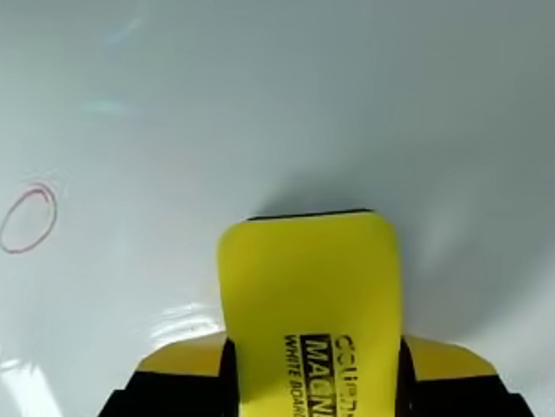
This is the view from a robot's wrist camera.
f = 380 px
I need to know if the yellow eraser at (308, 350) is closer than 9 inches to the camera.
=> Yes.
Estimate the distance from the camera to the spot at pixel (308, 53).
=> Approx. 4.9 inches.
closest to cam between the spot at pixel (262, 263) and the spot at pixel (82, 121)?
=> The spot at pixel (262, 263).
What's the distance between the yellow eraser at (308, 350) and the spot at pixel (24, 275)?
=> Approx. 5.6 inches.
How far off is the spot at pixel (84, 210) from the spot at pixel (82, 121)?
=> Approx. 1.4 inches.
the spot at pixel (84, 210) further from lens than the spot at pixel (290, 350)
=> Yes.
